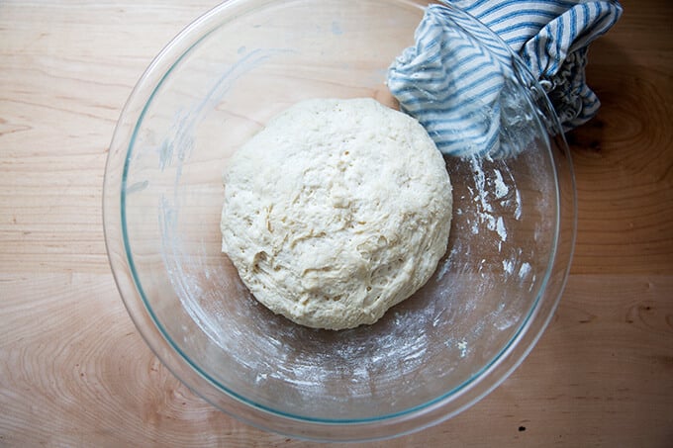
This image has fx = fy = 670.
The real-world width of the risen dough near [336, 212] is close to 15 cm.
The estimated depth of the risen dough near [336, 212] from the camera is 42 cm.
